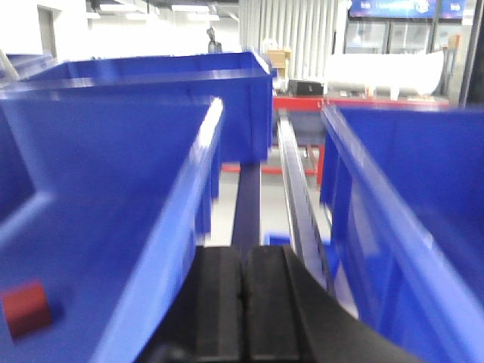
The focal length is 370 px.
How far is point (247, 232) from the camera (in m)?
0.51
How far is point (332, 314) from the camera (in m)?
0.08
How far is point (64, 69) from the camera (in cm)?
85.8
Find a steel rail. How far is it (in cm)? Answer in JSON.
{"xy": [298, 197], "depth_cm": 67.0}
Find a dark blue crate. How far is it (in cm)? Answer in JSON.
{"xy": [98, 190], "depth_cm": 60.7}
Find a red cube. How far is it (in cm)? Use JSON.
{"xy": [25, 308], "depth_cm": 35.2}
